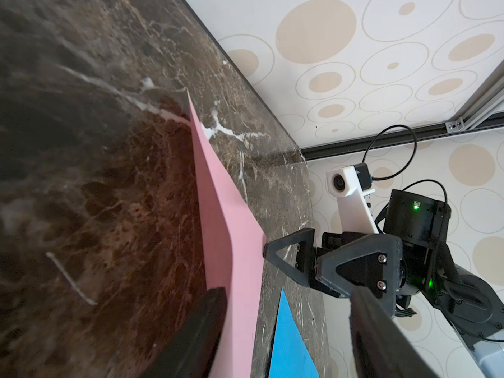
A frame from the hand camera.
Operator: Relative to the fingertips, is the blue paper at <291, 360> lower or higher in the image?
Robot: Lower.
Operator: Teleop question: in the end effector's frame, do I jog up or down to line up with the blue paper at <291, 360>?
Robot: Down.
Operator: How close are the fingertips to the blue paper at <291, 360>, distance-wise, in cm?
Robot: About 28.5 cm.
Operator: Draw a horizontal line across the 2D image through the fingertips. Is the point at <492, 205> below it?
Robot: No.
